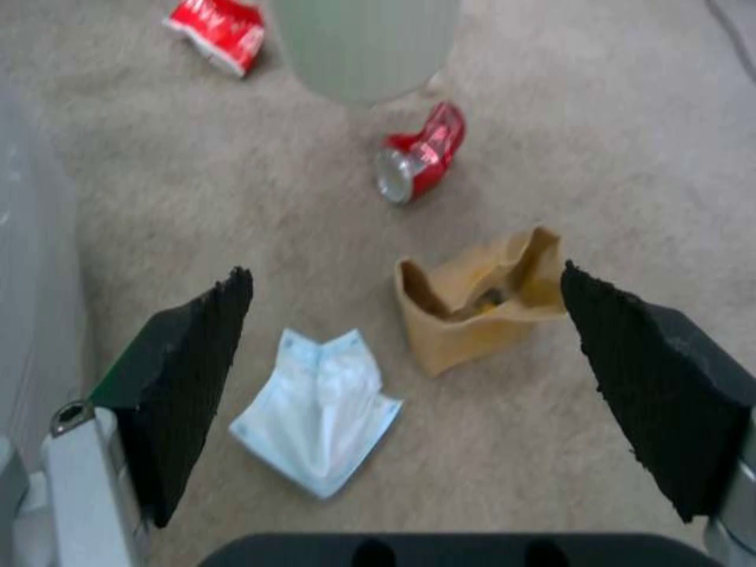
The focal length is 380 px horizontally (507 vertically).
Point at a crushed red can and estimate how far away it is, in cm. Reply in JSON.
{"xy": [417, 153], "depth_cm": 45.7}
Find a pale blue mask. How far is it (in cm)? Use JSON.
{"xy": [319, 409], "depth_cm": 30.2}
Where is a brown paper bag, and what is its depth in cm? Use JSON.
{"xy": [472, 302], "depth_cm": 37.4}
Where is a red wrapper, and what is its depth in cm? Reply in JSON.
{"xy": [216, 28], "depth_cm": 56.5}
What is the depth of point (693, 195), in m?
0.55
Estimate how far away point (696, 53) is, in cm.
81.4
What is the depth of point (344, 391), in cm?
31.0
